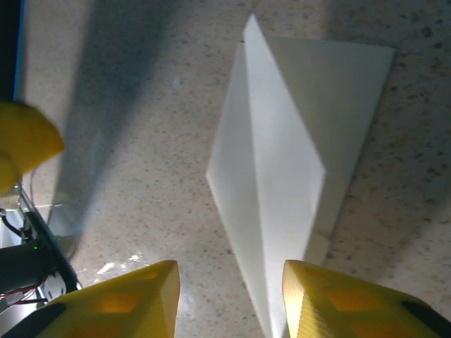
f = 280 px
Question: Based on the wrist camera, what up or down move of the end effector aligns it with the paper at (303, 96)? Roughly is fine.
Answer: The up/down offset of the paper from the tool axis, in the gripper's own frame, is 4 centimetres up.

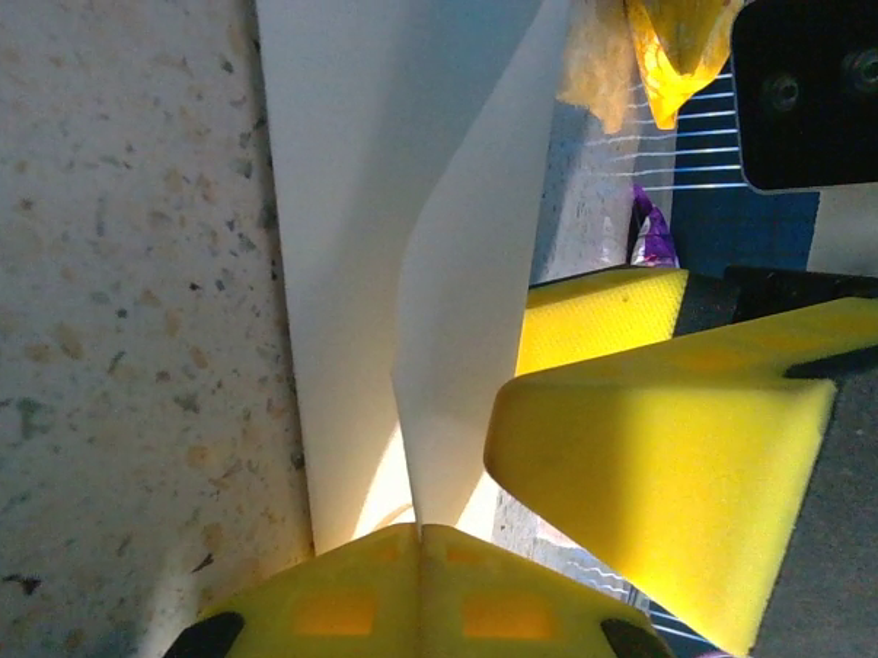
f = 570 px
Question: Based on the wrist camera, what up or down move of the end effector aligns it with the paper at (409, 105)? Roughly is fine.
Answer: The up/down offset of the paper at (409, 105) from the tool axis, in the gripper's own frame, is 7 centimetres up.

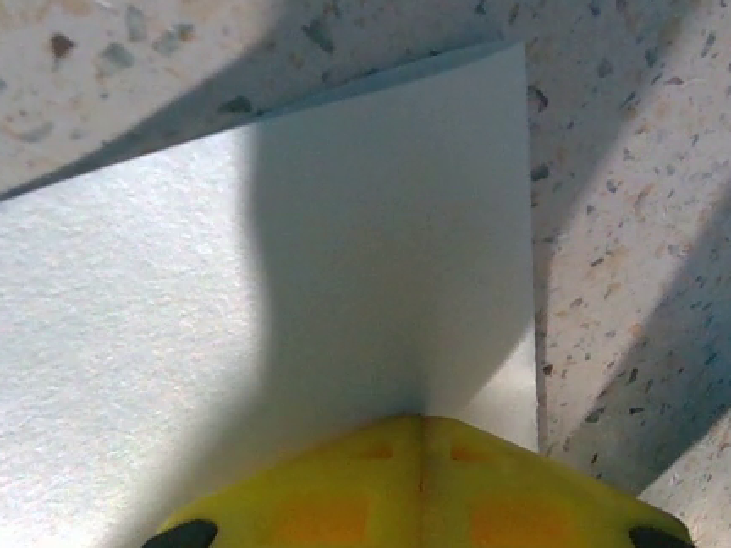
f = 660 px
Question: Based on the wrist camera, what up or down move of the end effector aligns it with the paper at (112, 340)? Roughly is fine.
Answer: The up/down offset of the paper from the tool axis, in the gripper's own frame, is 3 centimetres up.

